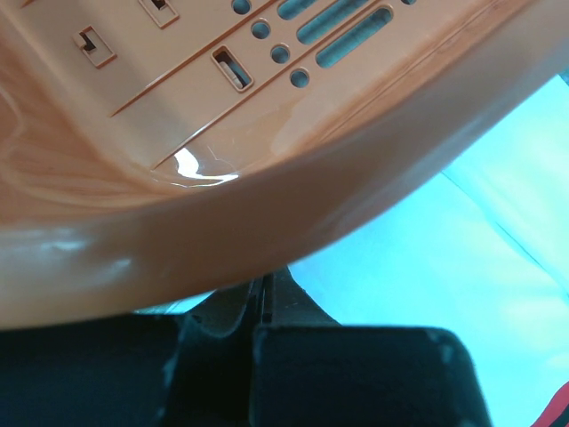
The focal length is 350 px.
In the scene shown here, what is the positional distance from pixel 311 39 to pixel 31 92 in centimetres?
14.7

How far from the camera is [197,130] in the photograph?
0.609 feet

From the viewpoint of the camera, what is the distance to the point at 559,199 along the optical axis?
0.212 m

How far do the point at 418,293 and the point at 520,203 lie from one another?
3.31 inches

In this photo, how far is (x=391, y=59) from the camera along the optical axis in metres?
0.195

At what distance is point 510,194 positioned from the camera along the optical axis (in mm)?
209

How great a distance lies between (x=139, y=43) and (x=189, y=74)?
0.096ft

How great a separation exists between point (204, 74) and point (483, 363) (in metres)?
0.234

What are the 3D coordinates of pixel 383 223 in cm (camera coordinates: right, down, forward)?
(5.9, 0.5, 20.3)

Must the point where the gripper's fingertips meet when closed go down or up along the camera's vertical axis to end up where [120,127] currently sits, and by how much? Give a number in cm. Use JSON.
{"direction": "up", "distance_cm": 6.4}

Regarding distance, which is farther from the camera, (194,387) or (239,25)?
(239,25)

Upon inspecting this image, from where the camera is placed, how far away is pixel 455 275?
0.207m

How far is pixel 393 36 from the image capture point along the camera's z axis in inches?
7.66

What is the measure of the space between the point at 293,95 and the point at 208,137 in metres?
0.053

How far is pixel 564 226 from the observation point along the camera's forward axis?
8.35 inches

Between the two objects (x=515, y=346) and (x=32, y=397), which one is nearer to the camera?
(x=32, y=397)

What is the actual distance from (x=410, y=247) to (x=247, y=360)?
0.578ft

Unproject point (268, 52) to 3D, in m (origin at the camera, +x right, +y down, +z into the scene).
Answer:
(-0.008, -0.089, 0.188)

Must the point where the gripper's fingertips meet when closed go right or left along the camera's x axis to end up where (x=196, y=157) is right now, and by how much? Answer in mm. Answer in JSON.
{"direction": "left", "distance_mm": 40}

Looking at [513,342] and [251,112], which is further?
[513,342]

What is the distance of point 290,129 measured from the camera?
7.57 inches

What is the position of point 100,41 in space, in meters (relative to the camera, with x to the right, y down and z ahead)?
(-0.093, -0.089, 0.176)

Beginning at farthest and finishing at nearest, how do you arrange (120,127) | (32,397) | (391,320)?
(391,320), (120,127), (32,397)

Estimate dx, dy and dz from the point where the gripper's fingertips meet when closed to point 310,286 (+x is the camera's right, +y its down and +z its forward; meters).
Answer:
(0.022, 0.023, 0.049)

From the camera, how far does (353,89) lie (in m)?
0.195

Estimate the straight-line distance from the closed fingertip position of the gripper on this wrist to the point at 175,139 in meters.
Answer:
0.085

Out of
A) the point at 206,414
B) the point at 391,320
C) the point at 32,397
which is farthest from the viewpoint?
the point at 391,320
